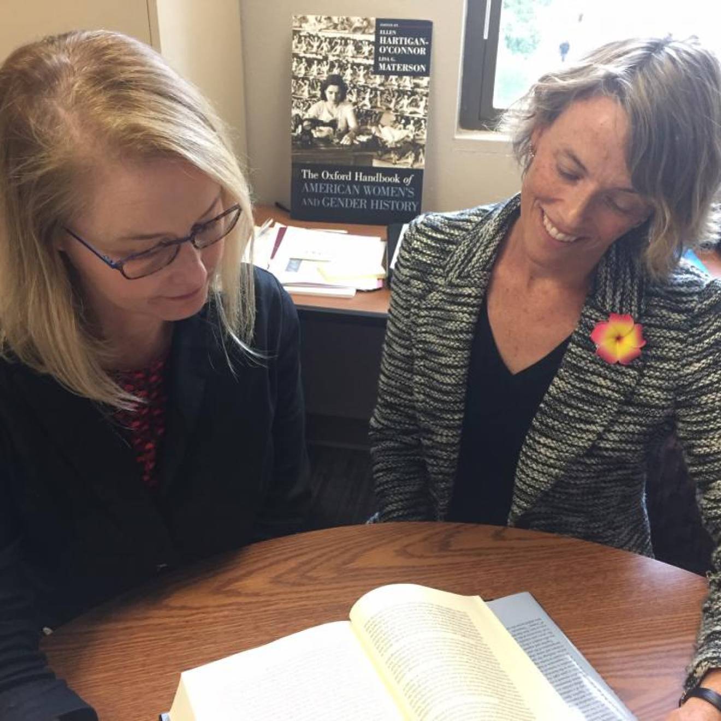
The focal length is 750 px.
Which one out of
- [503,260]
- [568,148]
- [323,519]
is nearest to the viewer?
[568,148]

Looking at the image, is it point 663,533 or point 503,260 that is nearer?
point 503,260

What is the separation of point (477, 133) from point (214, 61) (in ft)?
2.32

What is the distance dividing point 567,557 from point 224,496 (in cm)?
50

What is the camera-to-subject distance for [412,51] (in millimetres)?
1857

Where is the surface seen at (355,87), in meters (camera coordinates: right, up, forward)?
(-0.01, 0.69, 1.88)

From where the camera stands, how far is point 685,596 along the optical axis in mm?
960

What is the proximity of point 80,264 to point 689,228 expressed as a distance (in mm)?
799

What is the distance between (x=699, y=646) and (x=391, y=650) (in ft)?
1.24

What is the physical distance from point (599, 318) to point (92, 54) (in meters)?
0.76

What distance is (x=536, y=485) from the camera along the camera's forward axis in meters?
1.15

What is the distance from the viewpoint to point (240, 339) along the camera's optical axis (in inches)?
41.8

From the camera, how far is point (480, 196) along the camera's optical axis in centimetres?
206

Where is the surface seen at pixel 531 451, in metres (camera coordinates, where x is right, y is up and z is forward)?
(0.26, -0.14, 1.14)

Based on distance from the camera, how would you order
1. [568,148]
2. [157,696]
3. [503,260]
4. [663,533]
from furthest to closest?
[663,533], [503,260], [568,148], [157,696]

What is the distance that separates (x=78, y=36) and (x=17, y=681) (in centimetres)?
70

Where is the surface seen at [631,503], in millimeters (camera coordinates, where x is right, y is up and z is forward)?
(450, -238, 1238)

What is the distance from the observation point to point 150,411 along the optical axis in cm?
103

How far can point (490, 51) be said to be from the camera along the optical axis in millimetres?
1953

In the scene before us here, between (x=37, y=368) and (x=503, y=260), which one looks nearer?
(x=37, y=368)

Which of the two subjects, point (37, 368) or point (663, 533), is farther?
point (663, 533)

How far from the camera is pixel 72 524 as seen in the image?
985 mm

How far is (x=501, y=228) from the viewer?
3.92 ft
